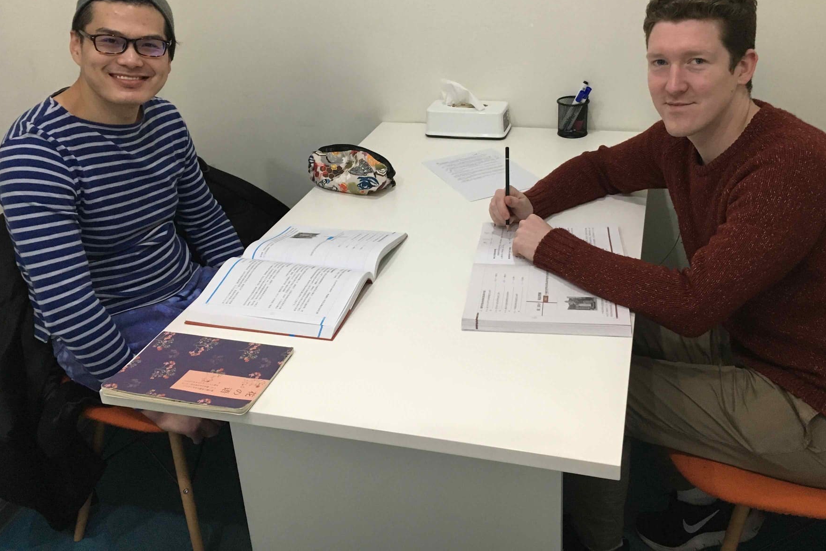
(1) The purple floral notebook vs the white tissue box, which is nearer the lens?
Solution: The purple floral notebook
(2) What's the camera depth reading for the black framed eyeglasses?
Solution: About 4.5 ft
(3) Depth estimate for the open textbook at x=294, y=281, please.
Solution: About 4.3 ft
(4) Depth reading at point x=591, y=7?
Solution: About 6.2 ft
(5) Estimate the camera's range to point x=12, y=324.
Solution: About 4.6 ft
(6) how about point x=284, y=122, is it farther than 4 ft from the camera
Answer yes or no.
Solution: Yes
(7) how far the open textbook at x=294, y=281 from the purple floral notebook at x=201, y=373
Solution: About 0.7 ft
